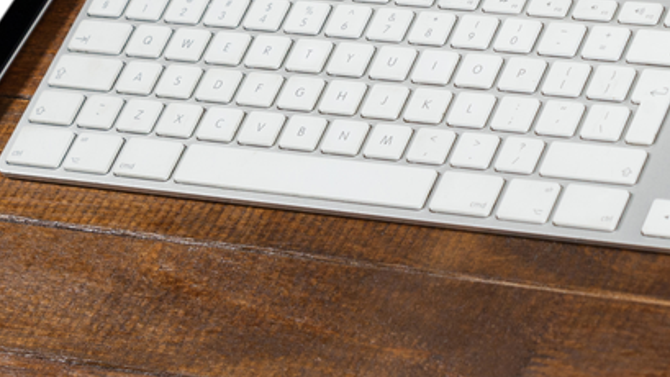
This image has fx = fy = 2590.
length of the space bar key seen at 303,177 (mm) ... 106
